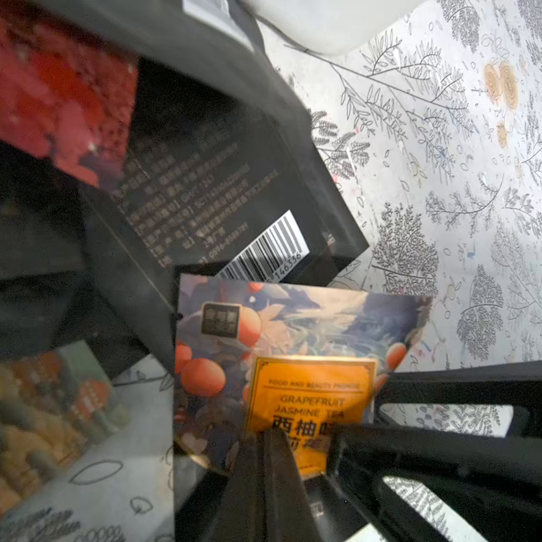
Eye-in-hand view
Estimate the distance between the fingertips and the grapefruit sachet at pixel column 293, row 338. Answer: About 3.7 centimeters
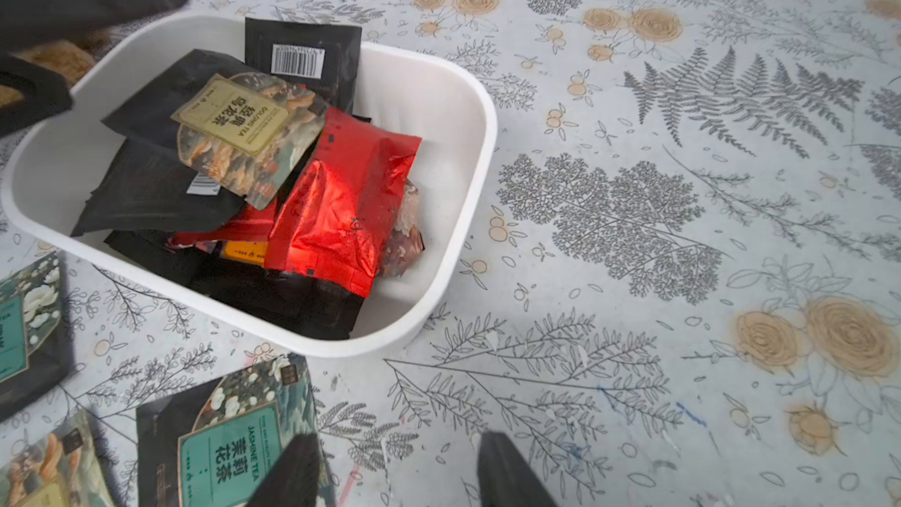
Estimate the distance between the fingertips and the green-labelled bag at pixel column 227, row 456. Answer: About 13.2 centimeters
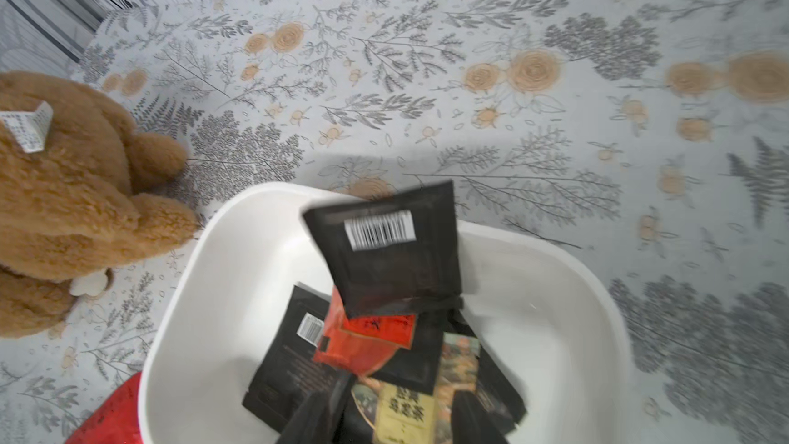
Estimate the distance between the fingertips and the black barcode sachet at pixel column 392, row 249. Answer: About 9.0 centimeters
